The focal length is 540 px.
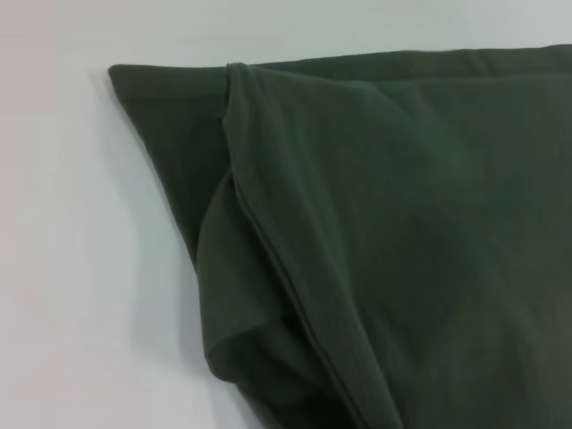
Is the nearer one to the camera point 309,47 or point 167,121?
point 167,121

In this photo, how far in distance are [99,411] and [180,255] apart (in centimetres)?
6.9

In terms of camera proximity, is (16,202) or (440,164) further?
(440,164)

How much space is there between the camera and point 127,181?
24.3 centimetres

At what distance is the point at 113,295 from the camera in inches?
8.42

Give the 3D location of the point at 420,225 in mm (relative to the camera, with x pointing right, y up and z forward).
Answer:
(72, -4, 279)

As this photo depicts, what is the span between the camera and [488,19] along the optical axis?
0.415m

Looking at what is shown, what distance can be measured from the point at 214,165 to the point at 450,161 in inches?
5.41

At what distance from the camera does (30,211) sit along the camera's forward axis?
0.222 m

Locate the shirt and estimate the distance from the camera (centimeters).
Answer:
(375, 232), 27.0 centimeters

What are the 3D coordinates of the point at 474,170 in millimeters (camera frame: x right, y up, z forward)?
(111, 27, 314)

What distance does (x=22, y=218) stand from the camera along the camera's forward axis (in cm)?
22.0

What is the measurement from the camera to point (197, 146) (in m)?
0.260

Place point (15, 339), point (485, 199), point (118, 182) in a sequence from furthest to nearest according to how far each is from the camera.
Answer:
1. point (485, 199)
2. point (118, 182)
3. point (15, 339)

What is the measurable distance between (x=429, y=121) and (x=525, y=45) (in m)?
0.149

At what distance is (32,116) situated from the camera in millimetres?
247

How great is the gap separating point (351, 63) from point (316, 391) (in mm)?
204

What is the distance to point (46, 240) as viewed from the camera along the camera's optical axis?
0.714ft
